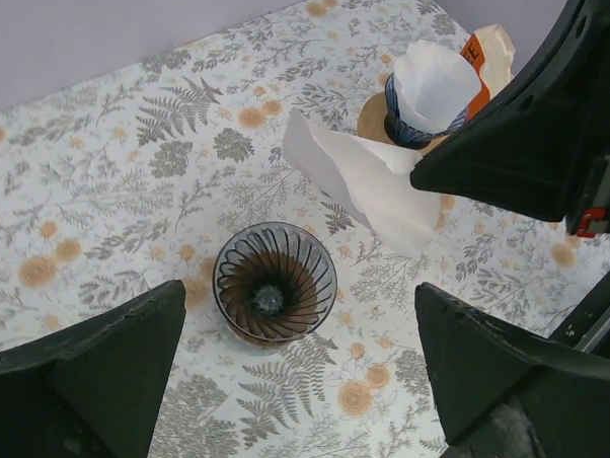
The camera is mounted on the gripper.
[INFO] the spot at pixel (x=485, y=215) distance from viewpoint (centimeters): 62.2
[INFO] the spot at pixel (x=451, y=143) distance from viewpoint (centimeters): 20.8
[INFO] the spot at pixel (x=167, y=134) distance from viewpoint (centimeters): 57.7
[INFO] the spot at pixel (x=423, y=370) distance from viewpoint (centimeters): 50.2
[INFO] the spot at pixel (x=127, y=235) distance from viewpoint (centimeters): 50.5
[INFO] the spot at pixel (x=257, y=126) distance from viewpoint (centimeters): 61.3
